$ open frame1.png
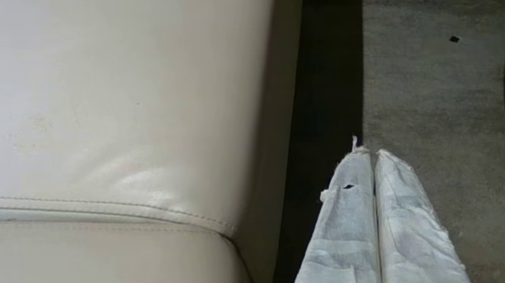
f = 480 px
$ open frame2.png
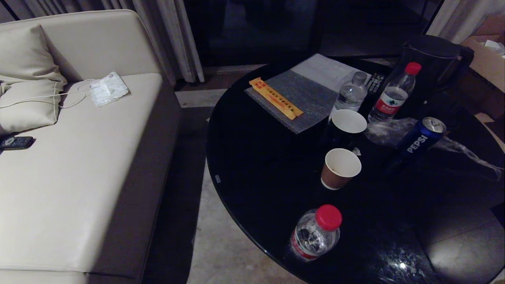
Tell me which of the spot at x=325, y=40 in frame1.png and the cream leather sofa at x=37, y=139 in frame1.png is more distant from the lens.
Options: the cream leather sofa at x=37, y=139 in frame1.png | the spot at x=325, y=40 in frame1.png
the spot at x=325, y=40 in frame1.png
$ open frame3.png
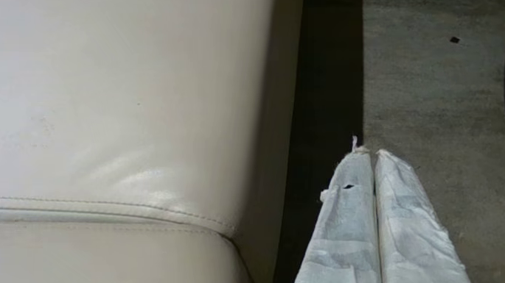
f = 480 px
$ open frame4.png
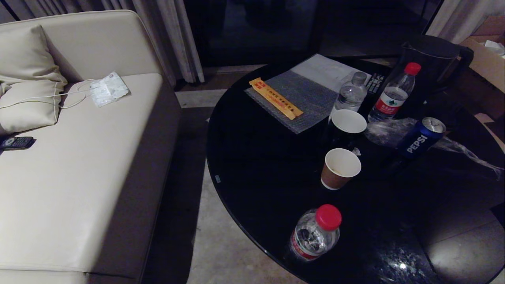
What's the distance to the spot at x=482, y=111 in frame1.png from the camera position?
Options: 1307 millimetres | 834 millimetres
834 millimetres
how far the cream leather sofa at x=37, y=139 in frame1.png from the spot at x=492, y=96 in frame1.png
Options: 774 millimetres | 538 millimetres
774 millimetres
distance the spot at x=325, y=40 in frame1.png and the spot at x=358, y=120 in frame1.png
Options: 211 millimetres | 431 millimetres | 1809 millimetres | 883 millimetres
211 millimetres
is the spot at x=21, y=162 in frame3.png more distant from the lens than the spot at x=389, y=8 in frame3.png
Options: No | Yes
No
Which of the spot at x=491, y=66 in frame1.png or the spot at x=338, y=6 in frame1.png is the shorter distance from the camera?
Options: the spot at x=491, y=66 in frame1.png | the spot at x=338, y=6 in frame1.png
the spot at x=491, y=66 in frame1.png
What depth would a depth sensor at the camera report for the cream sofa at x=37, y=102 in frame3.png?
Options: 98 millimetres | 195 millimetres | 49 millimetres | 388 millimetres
388 millimetres
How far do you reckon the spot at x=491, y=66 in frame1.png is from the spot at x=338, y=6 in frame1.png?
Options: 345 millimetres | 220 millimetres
345 millimetres
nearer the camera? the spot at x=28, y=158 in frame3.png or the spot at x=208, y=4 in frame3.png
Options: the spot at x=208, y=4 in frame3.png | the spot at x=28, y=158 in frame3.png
the spot at x=28, y=158 in frame3.png
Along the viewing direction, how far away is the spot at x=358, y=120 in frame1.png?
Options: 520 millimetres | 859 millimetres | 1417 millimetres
859 millimetres
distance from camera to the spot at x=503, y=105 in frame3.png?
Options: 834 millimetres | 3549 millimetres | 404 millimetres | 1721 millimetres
834 millimetres
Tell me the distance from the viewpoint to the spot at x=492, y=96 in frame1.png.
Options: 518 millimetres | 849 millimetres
849 millimetres
